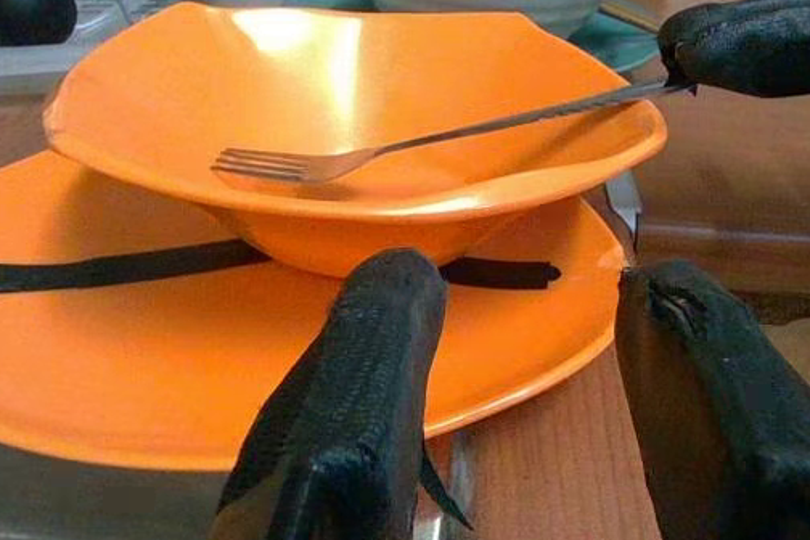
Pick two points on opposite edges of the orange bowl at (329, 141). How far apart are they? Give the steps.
Real size ~ 14.5 cm
Opposite edges: (46, 133), (655, 151)
Size in pixels = sqrt((655 - 46)**2 + (151 - 133)**2) = 609 px
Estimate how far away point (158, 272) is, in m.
0.201
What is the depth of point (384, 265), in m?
0.092
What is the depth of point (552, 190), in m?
0.148
